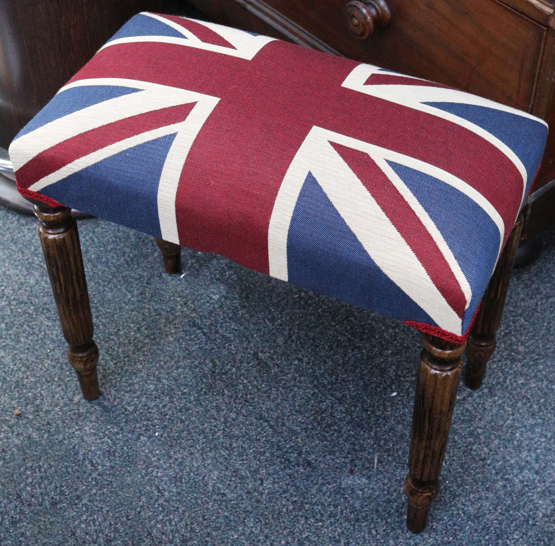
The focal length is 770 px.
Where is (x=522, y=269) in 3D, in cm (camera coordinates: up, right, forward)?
(1, 37, 115)

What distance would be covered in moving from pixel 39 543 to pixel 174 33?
575 mm

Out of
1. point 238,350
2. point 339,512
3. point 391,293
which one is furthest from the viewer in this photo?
point 238,350

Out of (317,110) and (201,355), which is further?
(201,355)

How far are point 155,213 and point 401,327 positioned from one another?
0.49 m

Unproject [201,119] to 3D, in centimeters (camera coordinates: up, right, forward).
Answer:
(14, -7, 70)

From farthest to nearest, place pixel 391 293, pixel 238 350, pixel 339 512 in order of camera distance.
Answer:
pixel 238 350 → pixel 339 512 → pixel 391 293

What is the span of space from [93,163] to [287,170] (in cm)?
18

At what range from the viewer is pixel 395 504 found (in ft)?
2.93

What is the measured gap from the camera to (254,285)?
44.3 inches

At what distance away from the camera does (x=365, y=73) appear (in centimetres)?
76

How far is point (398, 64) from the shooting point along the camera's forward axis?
100 centimetres

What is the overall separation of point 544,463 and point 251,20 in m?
0.81

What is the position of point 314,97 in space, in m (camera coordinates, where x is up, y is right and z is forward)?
(0.17, 0.03, 0.72)

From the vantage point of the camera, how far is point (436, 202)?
64 centimetres

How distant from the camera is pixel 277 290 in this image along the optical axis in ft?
3.67

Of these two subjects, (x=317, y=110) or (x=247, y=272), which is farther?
(x=247, y=272)

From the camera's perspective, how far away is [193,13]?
61.6 inches

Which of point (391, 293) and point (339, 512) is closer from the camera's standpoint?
point (391, 293)

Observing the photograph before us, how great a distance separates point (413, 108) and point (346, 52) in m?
0.40

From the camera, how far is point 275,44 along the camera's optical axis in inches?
31.2

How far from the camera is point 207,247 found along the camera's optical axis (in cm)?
70
